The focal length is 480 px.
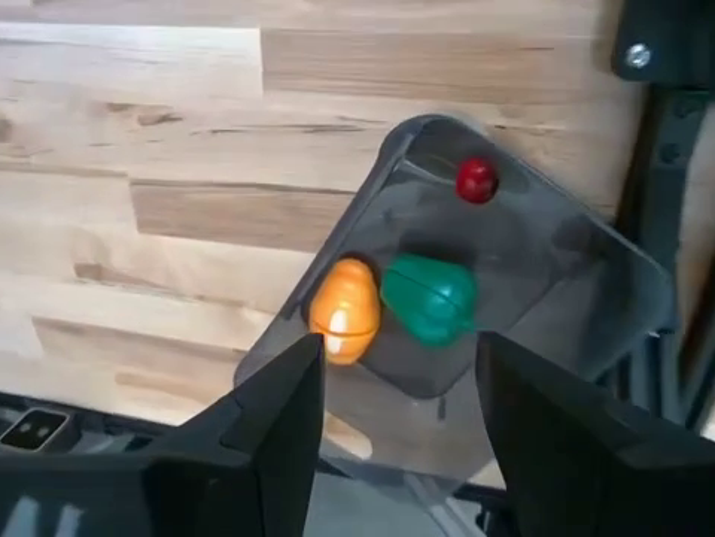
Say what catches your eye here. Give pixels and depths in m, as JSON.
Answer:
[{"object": "orange fruit", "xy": [344, 312], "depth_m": 0.292}, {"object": "green vegetable", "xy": [429, 300], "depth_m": 0.264}, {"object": "red berry", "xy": [474, 179], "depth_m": 0.252}, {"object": "tupperware", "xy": [553, 254], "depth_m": 0.283}]

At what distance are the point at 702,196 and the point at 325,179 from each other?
207 mm

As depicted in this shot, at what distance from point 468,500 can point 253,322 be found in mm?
221

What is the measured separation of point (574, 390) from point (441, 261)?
0.203 metres

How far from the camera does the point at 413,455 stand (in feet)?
1.243

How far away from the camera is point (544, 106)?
0.825 ft

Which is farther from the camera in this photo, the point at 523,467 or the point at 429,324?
the point at 429,324

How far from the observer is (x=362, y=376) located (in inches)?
13.98

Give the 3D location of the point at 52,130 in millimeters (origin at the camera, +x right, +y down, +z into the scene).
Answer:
(-204, -92, 322)

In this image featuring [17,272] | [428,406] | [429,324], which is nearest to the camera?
[429,324]

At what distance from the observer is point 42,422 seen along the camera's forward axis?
422mm

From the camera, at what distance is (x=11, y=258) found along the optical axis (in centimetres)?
38.0

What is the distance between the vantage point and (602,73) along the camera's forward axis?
0.239 meters

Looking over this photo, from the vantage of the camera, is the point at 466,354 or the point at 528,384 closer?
the point at 528,384

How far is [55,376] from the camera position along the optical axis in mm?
430

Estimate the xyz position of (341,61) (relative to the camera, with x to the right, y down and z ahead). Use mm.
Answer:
(-9, -113, 265)

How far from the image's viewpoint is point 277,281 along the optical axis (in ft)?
1.102

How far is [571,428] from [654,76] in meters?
0.208
